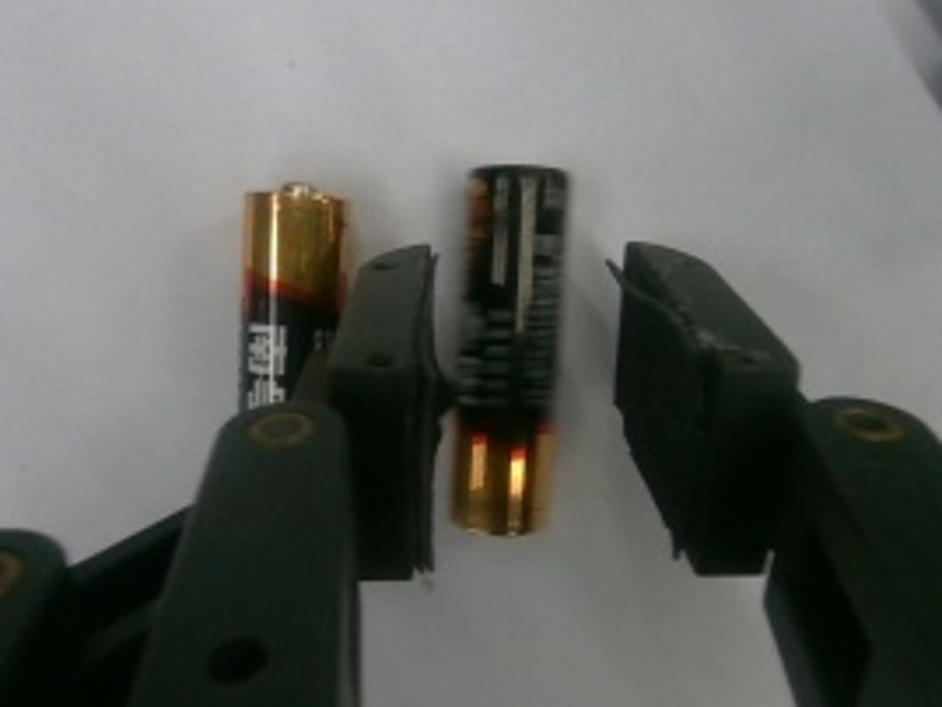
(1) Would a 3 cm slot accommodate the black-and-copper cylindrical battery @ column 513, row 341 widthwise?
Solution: Yes
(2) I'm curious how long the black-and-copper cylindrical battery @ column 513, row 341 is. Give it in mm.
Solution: 49
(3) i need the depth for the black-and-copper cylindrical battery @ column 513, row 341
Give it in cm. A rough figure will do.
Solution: 10
